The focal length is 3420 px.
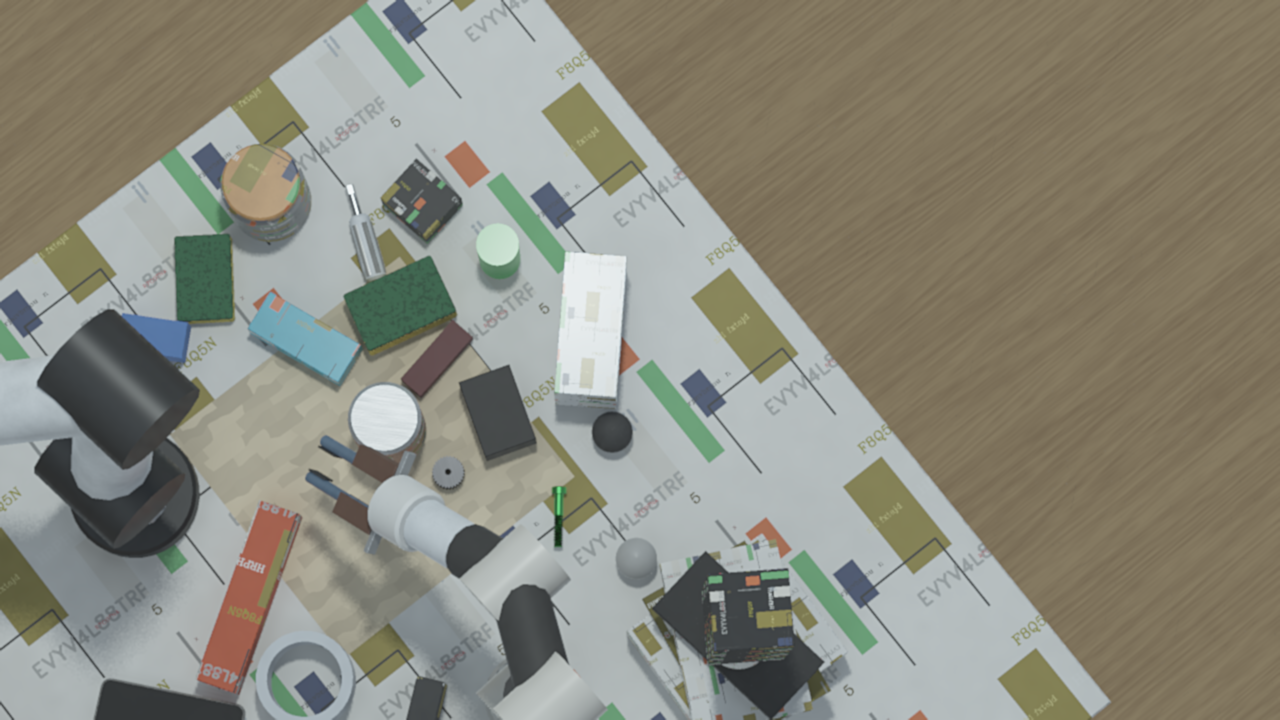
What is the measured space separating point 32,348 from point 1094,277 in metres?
1.55

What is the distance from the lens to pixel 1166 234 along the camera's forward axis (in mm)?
4505

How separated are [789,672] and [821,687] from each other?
0.208 feet

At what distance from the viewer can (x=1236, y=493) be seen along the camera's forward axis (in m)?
4.46

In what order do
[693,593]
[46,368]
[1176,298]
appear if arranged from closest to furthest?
[46,368] → [693,593] → [1176,298]

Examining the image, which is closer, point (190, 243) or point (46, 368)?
point (46, 368)

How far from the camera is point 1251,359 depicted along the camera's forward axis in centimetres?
448.2

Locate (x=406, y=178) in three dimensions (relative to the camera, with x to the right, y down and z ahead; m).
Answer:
(-0.241, -0.188, 3.534)

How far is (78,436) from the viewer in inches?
124.18

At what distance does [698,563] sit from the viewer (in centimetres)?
340.2

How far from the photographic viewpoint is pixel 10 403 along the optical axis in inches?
121.28

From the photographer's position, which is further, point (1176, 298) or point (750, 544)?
point (1176, 298)

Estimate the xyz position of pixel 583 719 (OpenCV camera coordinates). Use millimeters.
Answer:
(-51, 324, 3084)

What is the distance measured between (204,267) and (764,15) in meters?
1.24

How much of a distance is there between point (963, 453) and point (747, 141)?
1.642ft

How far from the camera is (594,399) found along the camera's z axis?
11.422ft

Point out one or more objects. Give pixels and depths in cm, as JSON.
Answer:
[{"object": "block", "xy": [437, 358], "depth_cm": 352.8}]

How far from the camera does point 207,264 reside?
353.6 centimetres
